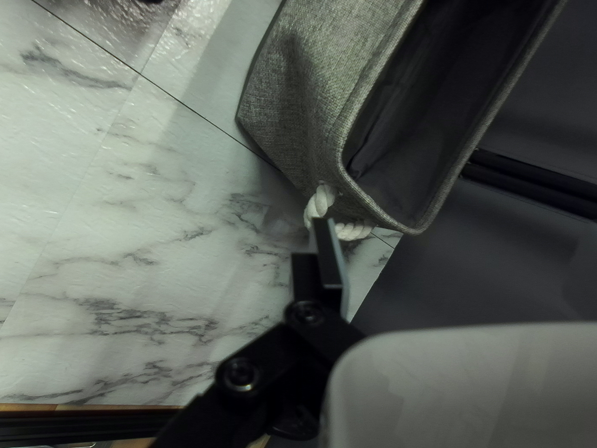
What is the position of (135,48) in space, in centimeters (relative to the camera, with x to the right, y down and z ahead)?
(-11.2, -12.1, 29.8)

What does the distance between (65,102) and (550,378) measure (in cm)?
30.2

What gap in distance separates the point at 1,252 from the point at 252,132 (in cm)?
21.1

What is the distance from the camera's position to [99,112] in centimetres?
29.8

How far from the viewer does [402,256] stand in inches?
26.44

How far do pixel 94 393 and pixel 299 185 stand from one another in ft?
0.870

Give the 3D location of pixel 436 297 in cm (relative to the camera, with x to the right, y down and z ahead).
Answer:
(19.2, 10.3, 63.2)

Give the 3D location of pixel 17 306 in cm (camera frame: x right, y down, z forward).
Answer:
(-20.6, 6.0, 31.0)

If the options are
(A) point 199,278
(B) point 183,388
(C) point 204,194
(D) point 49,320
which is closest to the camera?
(D) point 49,320

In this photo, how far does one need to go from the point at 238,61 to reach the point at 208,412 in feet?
1.054

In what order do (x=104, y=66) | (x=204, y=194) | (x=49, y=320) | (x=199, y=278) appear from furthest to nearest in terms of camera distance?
(x=199, y=278) → (x=204, y=194) → (x=49, y=320) → (x=104, y=66)

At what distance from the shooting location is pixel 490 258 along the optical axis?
60.7 cm

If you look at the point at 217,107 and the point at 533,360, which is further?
the point at 217,107

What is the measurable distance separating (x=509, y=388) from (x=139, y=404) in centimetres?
43.8

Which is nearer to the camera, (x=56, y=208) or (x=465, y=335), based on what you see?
(x=465, y=335)

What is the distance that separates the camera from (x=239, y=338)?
19.69 inches

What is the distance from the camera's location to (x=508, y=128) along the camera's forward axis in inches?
25.52

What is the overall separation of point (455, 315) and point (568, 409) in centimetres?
57.9

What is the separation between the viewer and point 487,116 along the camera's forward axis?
44.0 cm

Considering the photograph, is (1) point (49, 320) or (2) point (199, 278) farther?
(2) point (199, 278)

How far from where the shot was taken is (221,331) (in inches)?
18.71

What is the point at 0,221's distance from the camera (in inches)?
11.04

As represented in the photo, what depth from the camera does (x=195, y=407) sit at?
0.090 metres
